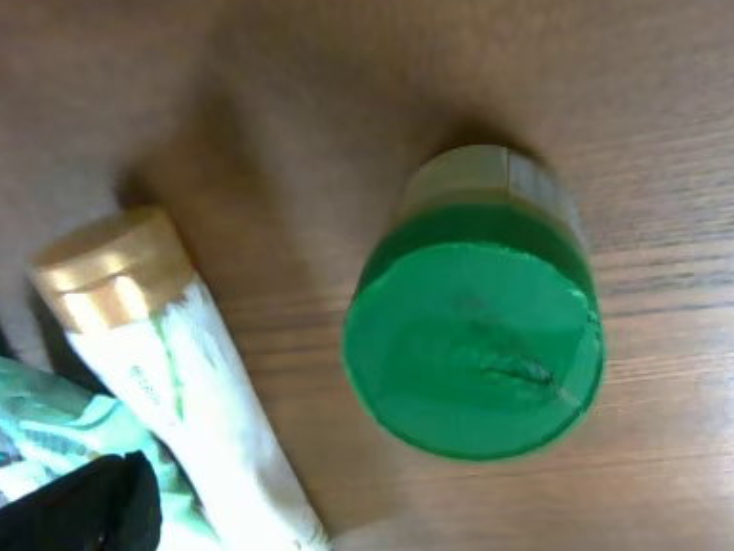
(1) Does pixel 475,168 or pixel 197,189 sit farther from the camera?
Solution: The more distant is pixel 197,189.
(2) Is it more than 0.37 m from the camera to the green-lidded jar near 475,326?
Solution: No.
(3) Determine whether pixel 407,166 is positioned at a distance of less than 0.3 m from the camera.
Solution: Yes.
